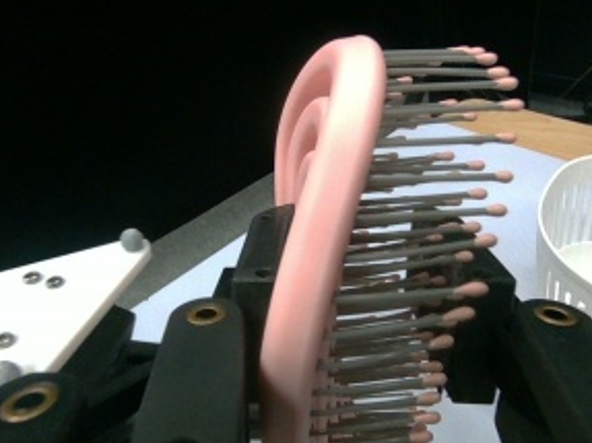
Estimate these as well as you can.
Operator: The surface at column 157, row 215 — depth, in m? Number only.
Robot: 1.342
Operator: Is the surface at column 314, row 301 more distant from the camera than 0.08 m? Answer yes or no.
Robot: no
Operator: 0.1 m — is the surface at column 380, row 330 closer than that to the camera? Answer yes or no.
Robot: yes
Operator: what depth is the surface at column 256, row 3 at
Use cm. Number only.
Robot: 123.1
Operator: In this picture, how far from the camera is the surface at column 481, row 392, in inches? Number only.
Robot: 3.2
